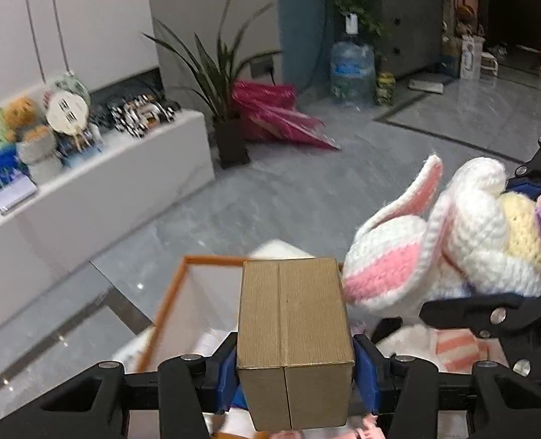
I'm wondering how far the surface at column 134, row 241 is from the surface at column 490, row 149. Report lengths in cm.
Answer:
154.3
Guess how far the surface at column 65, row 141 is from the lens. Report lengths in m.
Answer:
1.019
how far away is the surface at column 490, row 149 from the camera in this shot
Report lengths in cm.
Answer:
148.5
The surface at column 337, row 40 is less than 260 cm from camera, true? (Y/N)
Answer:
Y
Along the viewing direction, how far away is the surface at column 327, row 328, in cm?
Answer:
12.2
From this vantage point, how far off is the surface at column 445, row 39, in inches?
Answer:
85.7
